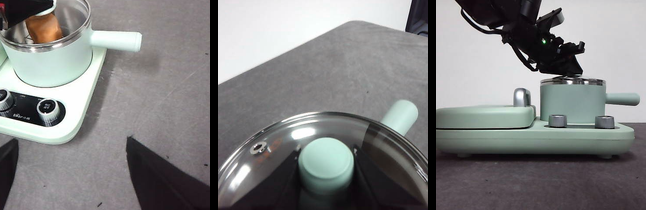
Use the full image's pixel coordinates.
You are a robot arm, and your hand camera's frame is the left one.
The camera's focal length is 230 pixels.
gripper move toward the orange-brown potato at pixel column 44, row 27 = Left by 4.4 cm, up by 3.1 cm, forward by 28.2 cm.
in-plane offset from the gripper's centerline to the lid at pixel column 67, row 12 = Left by 0.7 cm, up by 5.2 cm.
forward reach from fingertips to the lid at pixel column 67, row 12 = 33.5 cm.
